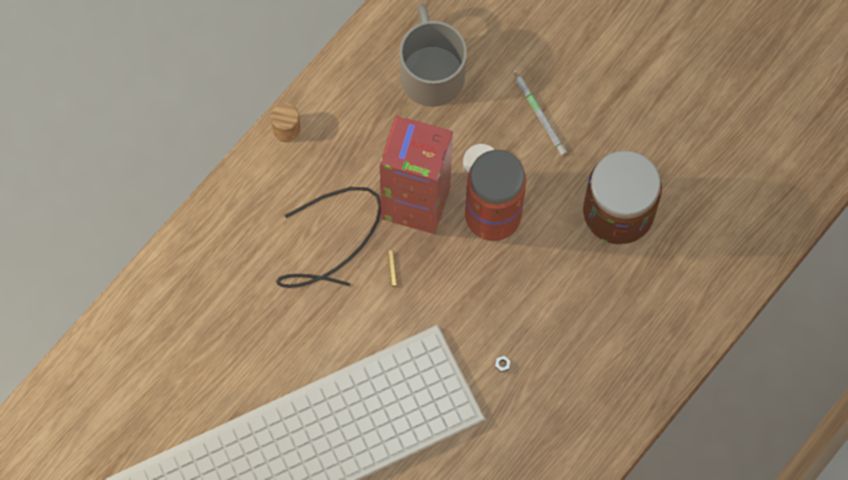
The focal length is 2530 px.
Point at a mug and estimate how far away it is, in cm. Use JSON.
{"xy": [432, 62], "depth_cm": 313.6}
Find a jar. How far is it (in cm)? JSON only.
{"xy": [495, 195], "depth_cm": 292.9}
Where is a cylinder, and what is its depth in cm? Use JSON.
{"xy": [285, 122], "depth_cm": 306.3}
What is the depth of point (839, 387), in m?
3.718
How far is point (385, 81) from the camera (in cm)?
313.2
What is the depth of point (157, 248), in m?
3.064
